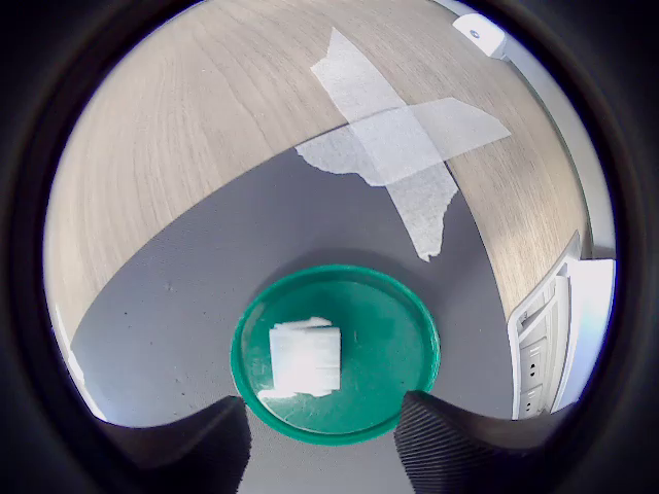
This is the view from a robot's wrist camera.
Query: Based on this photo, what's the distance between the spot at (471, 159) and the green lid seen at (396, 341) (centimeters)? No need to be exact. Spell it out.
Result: Nine centimetres
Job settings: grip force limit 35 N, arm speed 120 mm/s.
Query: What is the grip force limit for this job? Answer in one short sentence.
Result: The grip force limit is 35 N.
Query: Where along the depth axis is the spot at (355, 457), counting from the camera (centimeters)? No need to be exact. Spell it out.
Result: Eleven centimetres
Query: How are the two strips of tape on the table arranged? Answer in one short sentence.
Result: They are crossed over each other.
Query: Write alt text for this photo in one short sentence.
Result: A gripper's view of a round green object with a white square piece on it, near crossed strips of tape.
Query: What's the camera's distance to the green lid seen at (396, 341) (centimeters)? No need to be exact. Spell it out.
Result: Eleven centimetres
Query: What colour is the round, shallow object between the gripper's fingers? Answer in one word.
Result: Green
